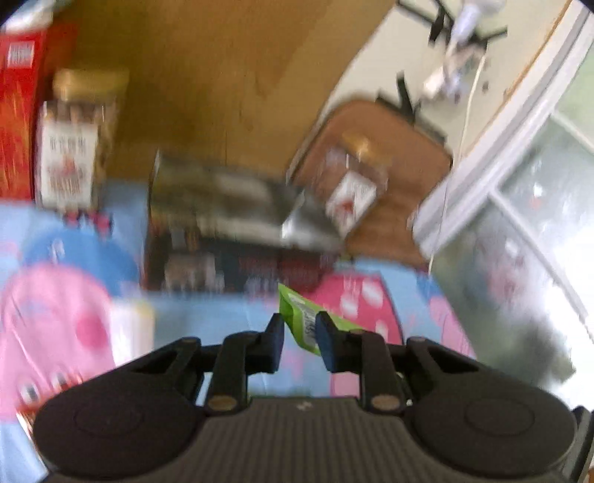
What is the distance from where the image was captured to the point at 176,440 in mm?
44

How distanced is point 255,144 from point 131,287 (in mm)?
291

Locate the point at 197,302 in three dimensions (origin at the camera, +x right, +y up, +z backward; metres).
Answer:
(-0.101, -0.045, -0.245)

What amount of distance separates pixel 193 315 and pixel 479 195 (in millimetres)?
637

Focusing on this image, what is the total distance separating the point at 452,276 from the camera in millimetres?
611

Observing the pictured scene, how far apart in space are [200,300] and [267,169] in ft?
0.913

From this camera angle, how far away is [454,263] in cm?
61.0

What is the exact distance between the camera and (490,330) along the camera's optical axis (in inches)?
20.18

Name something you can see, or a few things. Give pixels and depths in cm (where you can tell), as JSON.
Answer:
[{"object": "thin green snack packet", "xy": [303, 321], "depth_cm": 15.1}, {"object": "red box", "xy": [18, 111]}]

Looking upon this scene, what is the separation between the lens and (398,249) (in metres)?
0.565

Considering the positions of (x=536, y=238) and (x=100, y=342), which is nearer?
(x=100, y=342)

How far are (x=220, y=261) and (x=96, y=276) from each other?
123mm

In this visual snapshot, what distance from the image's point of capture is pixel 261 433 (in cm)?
5.0

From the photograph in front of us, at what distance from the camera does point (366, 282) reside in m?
0.417

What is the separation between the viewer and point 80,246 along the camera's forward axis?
20.7 cm

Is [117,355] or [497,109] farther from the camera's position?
[497,109]

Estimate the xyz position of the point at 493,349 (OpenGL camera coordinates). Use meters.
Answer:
(0.434, -0.215, -0.498)

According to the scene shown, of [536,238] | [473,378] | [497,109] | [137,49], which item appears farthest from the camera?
[497,109]
